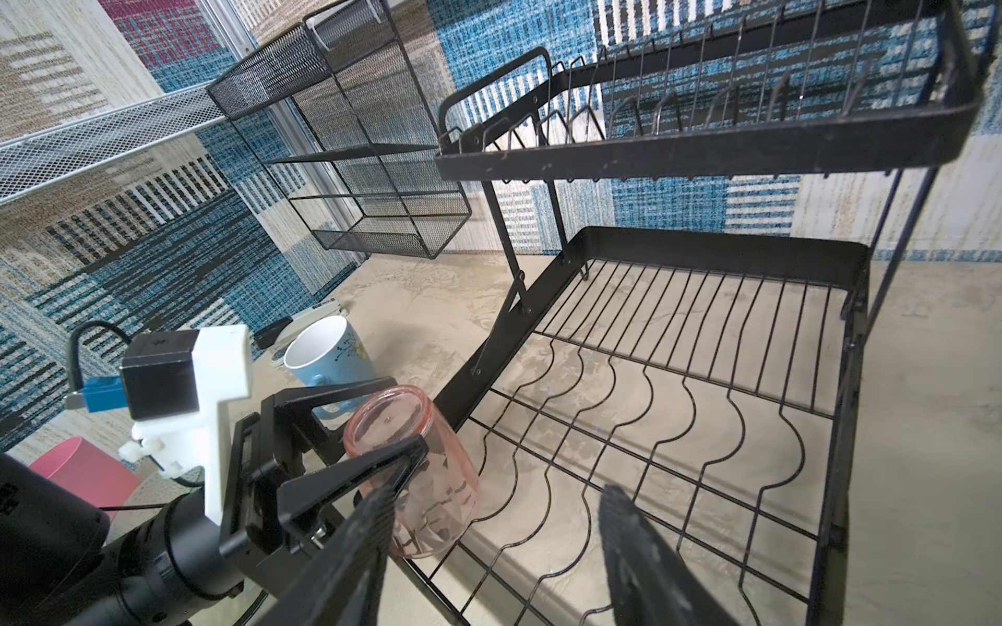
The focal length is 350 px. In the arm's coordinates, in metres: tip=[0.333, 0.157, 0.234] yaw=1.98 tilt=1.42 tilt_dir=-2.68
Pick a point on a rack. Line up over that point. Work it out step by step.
Rack: at (666, 372)
Going straight down, the gripper lands: below the image
Offset right in the image ≈ 0.113 m
Offset up in the image ≈ 0.209 m
Image right, in the arm's axes = (cos(yaw), sin(yaw)) = (cos(1.98), sin(1.98)) = (-0.398, 0.917)
Image up, in the arm's axes = (-sin(yaw), cos(yaw)) = (-0.917, -0.398)
Move = offset right * image right + offset up * image up = 0.113 * (-0.398, 0.917) + 0.209 * (-0.917, -0.398) = (-0.237, 0.020) m
Goal = tip + move = (0.333, 0.157) + (-0.237, 0.020) = (0.096, 0.177) m
Distance to move = sqrt((-0.237)^2 + 0.020^2) = 0.238 m
Lined up already (within 0.02 m)? 0.238 >= 0.02, so no
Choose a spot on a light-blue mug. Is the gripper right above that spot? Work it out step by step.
Light-blue mug: at (325, 357)
Going straight down, the gripper lands: below the image
Offset right in the image ≈ -0.247 m
Offset up in the image ≈ 0.252 m
Image right, in the arm's axes = (cos(yaw), sin(yaw)) = (cos(1.98), sin(1.98)) = (-0.398, 0.917)
Image up, in the arm's axes = (-sin(yaw), cos(yaw)) = (-0.917, -0.398)
Move = offset right * image right + offset up * image up = -0.247 * (-0.398, 0.917) + 0.252 * (-0.917, -0.398) = (-0.133, -0.327) m
Goal = tip + move = (0.333, 0.157) + (-0.133, -0.327) = (0.200, -0.170) m
Distance to move = sqrt((-0.133)^2 + (-0.327)^2) = 0.353 m
Lined up (within 0.02 m)? 0.353 >= 0.02, so no
